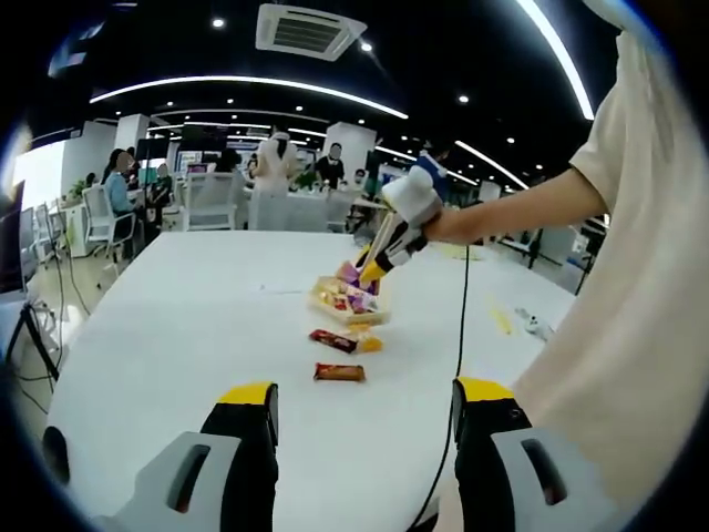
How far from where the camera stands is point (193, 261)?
2.078 ft

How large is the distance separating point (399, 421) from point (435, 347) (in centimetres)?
22.6

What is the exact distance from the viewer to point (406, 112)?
145.92 inches

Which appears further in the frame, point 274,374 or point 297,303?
point 297,303

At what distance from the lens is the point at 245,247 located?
32.54 inches

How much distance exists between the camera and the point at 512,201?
0.904ft

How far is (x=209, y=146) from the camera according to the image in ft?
6.566

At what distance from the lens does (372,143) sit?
518.9 centimetres

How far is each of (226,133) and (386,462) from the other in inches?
123.15

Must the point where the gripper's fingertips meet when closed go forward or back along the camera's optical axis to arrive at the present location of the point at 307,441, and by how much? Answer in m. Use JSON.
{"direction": "forward", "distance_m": 0.118}

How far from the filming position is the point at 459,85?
100.87 inches

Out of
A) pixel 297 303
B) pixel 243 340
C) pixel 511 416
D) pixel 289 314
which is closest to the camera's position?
pixel 511 416

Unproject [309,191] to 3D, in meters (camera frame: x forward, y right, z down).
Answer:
(3.133, -0.722, -1.158)

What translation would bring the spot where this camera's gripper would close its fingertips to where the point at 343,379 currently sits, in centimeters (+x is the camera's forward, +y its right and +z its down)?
(23.8, -2.5, 12.5)

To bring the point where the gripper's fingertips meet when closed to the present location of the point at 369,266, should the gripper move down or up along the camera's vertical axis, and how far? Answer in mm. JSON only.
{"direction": "up", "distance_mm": 61}

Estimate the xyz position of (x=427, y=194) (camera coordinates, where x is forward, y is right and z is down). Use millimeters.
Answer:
(312, 94, -111)

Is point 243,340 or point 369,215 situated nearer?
point 243,340

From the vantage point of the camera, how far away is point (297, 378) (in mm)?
344

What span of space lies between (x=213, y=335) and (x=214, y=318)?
0.056 m

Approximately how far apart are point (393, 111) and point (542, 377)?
4.598 metres

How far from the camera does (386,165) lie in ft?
17.979

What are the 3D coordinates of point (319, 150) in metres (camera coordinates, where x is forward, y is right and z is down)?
(5.468, -1.069, -3.197)

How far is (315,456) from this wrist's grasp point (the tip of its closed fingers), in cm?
21.0

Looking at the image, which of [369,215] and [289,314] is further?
[369,215]

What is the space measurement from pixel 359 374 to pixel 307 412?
114mm

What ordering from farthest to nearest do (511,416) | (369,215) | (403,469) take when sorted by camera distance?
1. (369,215)
2. (403,469)
3. (511,416)

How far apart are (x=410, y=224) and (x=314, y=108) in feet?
18.584
